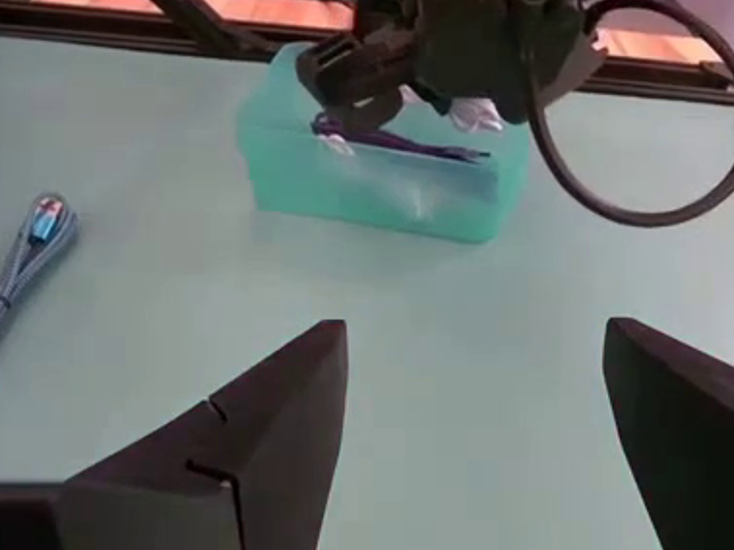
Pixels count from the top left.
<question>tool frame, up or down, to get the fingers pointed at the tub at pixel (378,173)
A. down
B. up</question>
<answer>A</answer>
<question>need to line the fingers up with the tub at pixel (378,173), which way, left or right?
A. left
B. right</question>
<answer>A</answer>
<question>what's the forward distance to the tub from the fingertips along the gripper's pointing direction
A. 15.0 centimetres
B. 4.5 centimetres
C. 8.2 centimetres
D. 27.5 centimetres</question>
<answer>D</answer>
